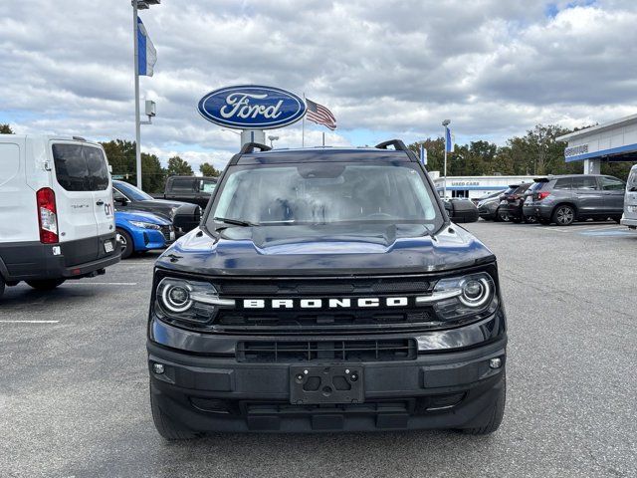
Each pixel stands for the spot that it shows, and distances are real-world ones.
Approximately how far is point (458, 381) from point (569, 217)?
19058 mm

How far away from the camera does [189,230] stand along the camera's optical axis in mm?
4238

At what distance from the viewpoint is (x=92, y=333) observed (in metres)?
6.05

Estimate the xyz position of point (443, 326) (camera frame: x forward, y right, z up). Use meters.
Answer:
(2.72, 0.60, -0.42)

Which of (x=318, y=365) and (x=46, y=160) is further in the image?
(x=46, y=160)

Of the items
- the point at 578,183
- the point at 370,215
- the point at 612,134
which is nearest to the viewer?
the point at 370,215

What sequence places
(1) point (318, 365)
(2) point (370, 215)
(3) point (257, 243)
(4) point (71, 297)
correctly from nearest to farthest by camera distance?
(1) point (318, 365) → (3) point (257, 243) → (2) point (370, 215) → (4) point (71, 297)

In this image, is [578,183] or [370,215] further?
[578,183]

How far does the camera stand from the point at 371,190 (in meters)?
4.07

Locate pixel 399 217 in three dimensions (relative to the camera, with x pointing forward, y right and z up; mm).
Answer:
(3828, 548, 145)

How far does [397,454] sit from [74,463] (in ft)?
5.88

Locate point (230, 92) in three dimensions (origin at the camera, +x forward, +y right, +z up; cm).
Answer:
(1883, -293, 488)

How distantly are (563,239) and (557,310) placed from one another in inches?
360

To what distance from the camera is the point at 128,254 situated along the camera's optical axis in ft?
39.5

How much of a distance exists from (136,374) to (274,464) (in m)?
1.97

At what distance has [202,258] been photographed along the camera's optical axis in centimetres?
287

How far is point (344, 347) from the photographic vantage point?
2658 mm

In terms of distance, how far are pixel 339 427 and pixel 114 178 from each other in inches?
544

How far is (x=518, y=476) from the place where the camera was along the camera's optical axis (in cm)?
292

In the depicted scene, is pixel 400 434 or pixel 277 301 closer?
pixel 277 301

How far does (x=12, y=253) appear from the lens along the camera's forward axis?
6840 mm

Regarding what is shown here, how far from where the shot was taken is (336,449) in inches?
127

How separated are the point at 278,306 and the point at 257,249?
387 millimetres
